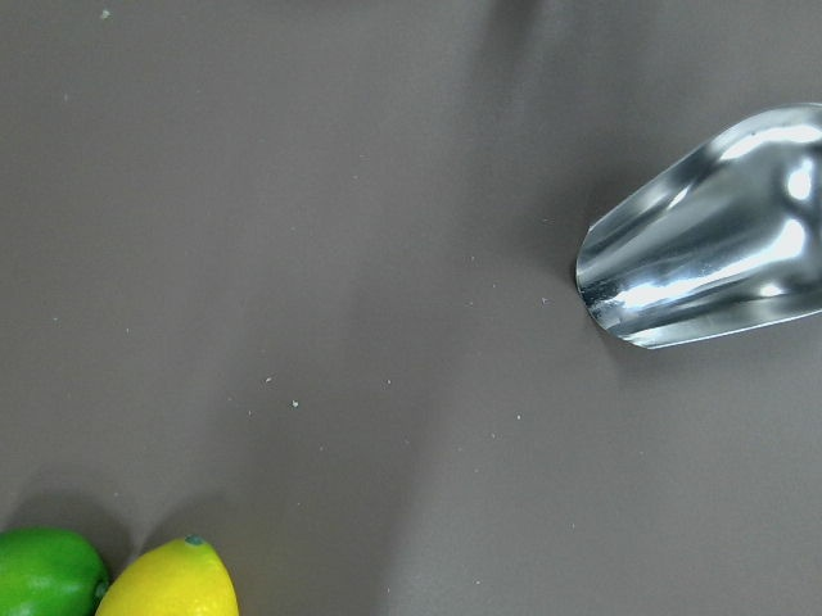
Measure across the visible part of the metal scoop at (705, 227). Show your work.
Real span ≈ 9.3 cm
Endpoints: (690, 154), (729, 333)
Apparent span = sqrt((729 - 690)^2 + (333 - 154)^2) = 183 px
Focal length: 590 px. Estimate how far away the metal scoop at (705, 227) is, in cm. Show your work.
Depth = focal length * real span / apparent span = 590 * 9.3 / 183 = 30.0 cm
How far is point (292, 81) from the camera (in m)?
0.33
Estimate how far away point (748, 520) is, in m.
0.31
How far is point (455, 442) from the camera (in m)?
0.32
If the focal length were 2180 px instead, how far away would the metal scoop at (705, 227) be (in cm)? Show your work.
Depth = focal length * real span / apparent span = 2180 * 9.3 / 183 = 110.8 cm
